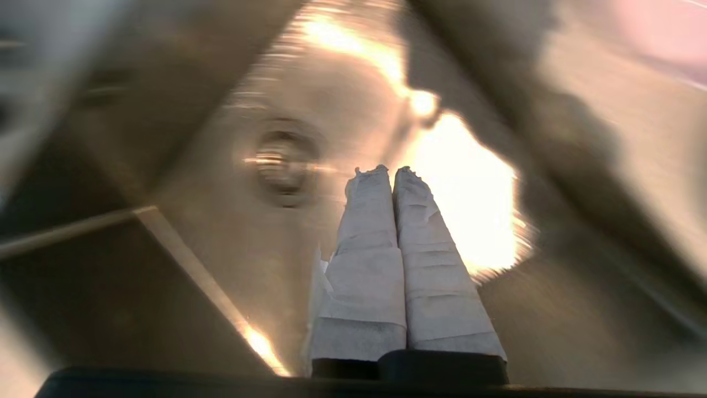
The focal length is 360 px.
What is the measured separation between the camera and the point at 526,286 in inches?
14.72

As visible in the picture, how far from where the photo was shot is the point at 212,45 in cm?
36.7

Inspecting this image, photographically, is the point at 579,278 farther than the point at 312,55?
No

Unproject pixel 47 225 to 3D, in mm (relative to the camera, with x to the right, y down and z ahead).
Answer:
(-355, 28, 408)

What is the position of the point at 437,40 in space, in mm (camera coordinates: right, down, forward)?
(95, -184, 408)

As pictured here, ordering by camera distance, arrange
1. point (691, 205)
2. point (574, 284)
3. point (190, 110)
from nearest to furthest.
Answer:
point (691, 205) → point (574, 284) → point (190, 110)

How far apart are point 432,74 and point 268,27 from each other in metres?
0.200

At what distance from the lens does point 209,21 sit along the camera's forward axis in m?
0.337

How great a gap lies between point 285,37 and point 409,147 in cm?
21.0

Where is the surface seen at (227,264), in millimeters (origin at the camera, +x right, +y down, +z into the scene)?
(-200, 100, 556)

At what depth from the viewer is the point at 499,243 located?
431 millimetres

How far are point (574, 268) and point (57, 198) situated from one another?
1.787 feet

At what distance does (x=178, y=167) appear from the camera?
1.700 feet

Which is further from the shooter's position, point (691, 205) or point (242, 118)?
point (242, 118)

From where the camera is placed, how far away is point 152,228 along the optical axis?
1.846 ft

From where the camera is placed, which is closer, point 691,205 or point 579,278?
point 691,205

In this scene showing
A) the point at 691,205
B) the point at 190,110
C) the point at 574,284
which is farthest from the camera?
the point at 190,110

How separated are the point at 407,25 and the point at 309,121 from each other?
0.550 ft

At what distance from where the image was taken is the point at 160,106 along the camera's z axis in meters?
0.383

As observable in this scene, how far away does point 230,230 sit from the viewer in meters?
0.541

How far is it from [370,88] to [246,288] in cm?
35.4

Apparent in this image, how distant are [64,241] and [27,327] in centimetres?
11.4

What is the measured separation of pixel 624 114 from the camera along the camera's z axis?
7.74 inches
